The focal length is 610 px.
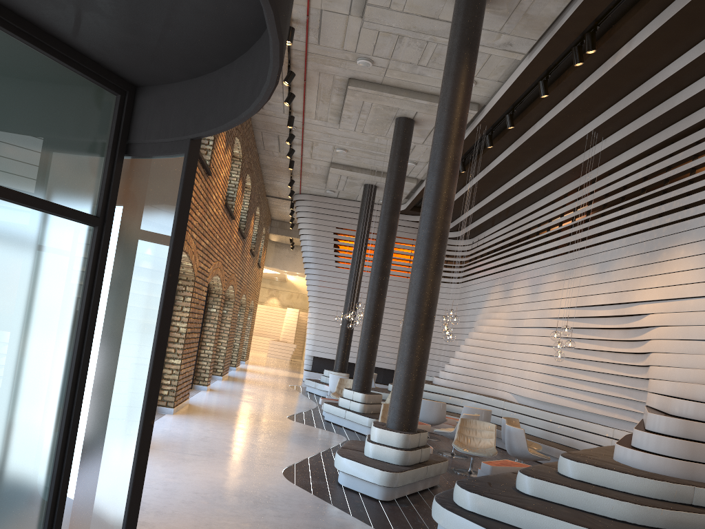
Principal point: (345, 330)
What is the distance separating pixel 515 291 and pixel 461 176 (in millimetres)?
3088

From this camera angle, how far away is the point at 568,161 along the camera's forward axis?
11.3 meters

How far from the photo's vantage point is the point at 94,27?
2.39 meters

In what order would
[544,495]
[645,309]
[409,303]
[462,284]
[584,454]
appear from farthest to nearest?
[462,284] → [645,309] → [409,303] → [584,454] → [544,495]

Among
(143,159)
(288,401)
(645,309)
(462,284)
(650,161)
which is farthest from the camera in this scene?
(462,284)

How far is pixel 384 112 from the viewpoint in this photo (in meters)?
11.5

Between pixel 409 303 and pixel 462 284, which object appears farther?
pixel 462 284

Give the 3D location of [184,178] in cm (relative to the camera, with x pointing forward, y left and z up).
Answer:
(272, 72, 68)

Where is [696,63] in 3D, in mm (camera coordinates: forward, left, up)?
(7252, -4193, 3182)

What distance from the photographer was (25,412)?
8.91ft

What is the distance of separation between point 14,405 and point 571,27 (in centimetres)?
769

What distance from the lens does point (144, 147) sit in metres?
2.93

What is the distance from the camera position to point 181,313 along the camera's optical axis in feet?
32.2

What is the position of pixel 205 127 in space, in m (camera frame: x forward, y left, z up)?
(2.62, 0.60, 0.88)

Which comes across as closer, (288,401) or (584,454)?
(584,454)

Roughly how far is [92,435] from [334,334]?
17.2 m

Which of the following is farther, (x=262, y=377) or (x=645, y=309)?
(x=262, y=377)

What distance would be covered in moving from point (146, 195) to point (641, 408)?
8.91 metres

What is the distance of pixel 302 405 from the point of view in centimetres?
1384

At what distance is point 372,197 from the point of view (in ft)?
55.5

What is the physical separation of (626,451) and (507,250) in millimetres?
10063

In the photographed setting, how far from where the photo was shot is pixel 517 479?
5.57m

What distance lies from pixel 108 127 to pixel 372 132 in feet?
34.2
